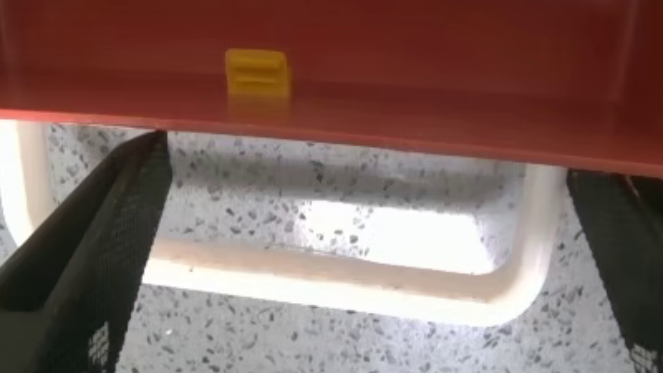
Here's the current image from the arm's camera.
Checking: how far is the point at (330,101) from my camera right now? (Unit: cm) I'd say 12.0 centimetres.
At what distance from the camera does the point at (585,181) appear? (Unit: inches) Roughly 4.1 inches from the viewpoint.
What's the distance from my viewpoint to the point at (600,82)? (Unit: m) Roughly 0.133 metres from the viewpoint.
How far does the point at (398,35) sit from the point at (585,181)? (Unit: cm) ~5.9 centimetres
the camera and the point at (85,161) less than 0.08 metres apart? Nope.
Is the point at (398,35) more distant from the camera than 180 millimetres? Nope.
